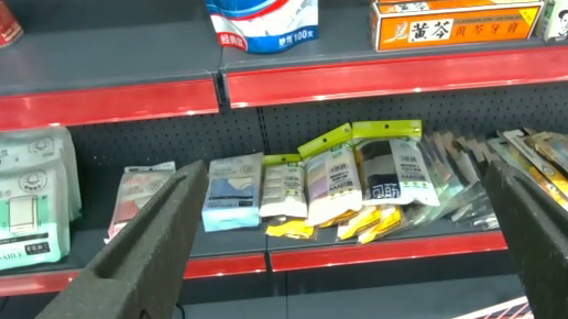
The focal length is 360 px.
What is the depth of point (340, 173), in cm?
74.7
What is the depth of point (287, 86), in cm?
40.8
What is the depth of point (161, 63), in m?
0.423
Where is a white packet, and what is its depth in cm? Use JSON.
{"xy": [18, 237], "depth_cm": 71.7}
